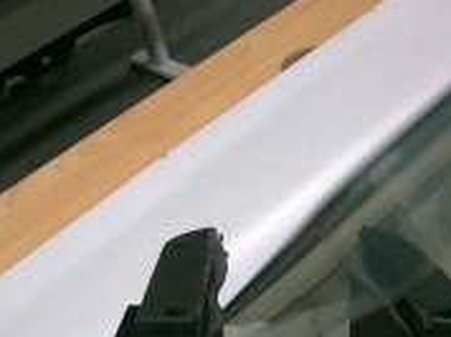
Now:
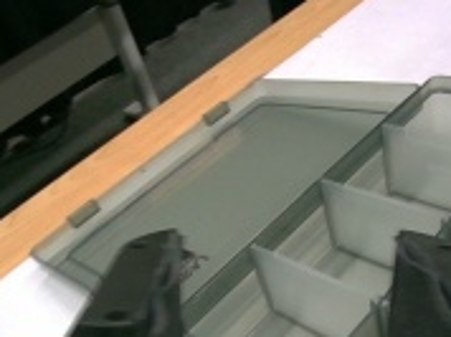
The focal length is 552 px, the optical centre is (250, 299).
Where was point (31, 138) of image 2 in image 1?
[30, 79]
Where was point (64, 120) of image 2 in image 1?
[66, 63]
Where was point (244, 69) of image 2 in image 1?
[283, 40]
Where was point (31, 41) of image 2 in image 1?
out of view
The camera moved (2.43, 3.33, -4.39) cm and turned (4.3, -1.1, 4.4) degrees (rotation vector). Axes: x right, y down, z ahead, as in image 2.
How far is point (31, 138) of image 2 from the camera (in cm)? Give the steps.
Match in image 1: (30, 79)
Lens distortion: small
Corrected for the turn = (30, 79) rotated by (-4.3, 1.1, -4.4) degrees = (33, 143)
Disparity in y = 143 - 138 = 5 px, too small to triangulate
Depth by eye ≈ 209.5 cm
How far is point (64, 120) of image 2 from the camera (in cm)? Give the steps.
Match in image 1: (66, 63)
Lens distortion: small
Corrected for the turn = (66, 63) rotated by (-4.3, 1.1, -4.4) degrees = (67, 126)
Disparity in y = 126 - 120 = 6 px, too small to triangulate
Depth by eye ≈ 212.4 cm
